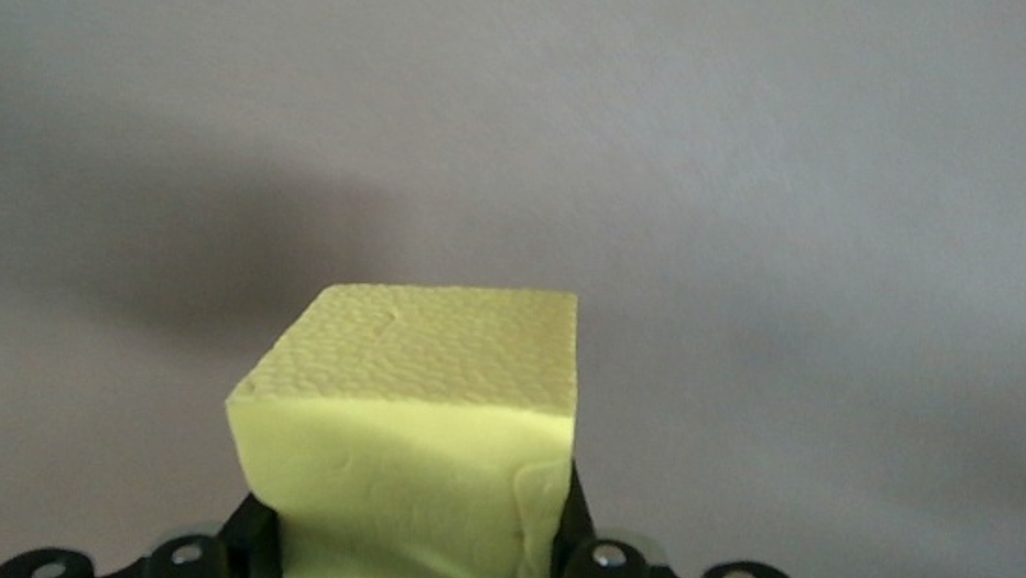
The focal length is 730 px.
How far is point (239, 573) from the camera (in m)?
0.122
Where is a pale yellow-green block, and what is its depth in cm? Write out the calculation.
Pixel: (402, 423)
Endpoints: (248, 483), (567, 483)
Size in pixels = 567 - 248 = 319 px
True size ≈ 5.4 cm
Depth = focal length · true size / size in pixels = 730 · 5.4 / 319 = 12.4 cm
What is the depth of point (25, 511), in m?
0.269
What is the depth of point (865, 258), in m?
0.300
